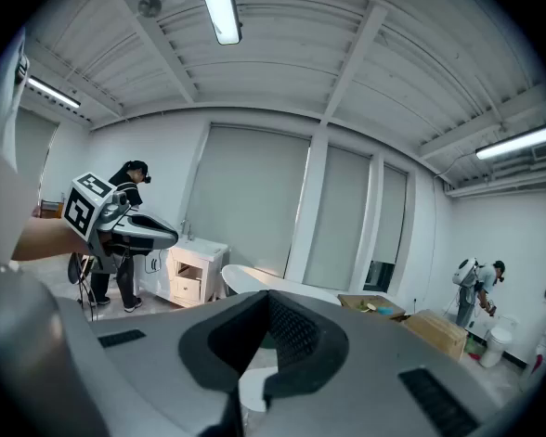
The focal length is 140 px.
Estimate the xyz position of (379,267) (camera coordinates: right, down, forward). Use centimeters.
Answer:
(187.1, 85.6, 202.9)

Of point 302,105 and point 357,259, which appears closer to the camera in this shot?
point 302,105

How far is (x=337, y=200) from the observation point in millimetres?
1823

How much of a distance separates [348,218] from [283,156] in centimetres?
125.1

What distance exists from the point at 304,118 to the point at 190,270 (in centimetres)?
230.9

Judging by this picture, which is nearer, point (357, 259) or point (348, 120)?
point (348, 120)

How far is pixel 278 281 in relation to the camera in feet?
5.150

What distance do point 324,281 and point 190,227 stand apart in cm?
200.5

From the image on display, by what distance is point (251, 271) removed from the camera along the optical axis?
1556mm

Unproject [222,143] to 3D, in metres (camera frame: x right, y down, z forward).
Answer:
(-0.719, -1.076, 1.795)

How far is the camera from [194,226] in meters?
1.752

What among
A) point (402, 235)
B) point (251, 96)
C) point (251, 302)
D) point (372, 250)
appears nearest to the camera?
point (251, 302)

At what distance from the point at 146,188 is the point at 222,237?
4.431ft

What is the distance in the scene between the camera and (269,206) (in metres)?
1.798

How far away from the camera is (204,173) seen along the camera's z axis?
1.776 metres

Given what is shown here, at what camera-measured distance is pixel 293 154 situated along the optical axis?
5.987ft

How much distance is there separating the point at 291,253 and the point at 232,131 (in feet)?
6.249

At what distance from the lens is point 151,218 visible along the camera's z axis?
0.728 ft

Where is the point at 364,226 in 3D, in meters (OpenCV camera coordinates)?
(1.317, 0.115, 1.801)

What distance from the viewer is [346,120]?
1.486 m

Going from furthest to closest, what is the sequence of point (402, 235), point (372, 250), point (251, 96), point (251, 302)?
point (402, 235)
point (372, 250)
point (251, 96)
point (251, 302)

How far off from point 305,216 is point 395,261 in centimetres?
181.3

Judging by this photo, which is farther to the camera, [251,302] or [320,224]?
[320,224]
